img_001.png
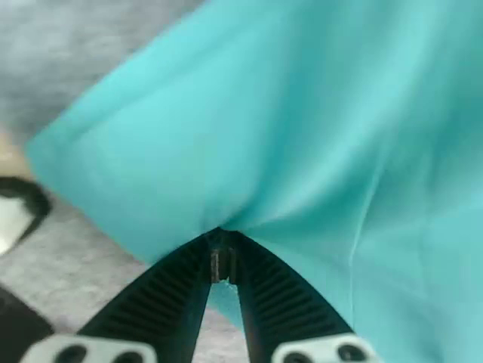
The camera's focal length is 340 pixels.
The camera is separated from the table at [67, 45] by 8.0 centimetres.
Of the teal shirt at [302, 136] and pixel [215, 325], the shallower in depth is the teal shirt at [302, 136].
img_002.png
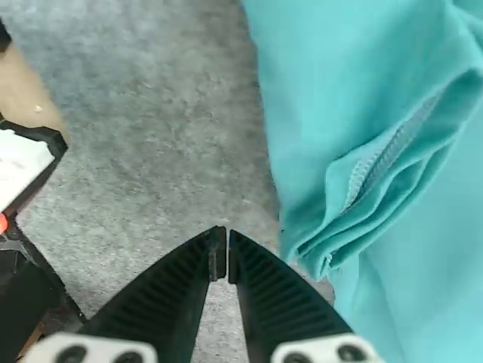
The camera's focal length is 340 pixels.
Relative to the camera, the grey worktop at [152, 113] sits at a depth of 15.1 centimetres.
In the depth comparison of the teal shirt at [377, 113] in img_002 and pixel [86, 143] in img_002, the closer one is the teal shirt at [377, 113] in img_002.
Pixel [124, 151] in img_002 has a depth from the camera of 16.3 centimetres.
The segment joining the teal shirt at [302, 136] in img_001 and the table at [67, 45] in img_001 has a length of 6.1 centimetres.
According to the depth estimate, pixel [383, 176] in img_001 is 9.7 centimetres from the camera.
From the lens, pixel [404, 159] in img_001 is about 9.5 centimetres away.
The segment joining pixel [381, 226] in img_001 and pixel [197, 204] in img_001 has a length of 5.9 centimetres.
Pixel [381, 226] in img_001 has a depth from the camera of 10.8 centimetres.
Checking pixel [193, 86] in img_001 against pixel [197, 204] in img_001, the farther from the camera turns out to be pixel [197, 204] in img_001.
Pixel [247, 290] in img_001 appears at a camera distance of 9.8 centimetres.
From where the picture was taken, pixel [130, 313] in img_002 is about 8.6 centimetres away.
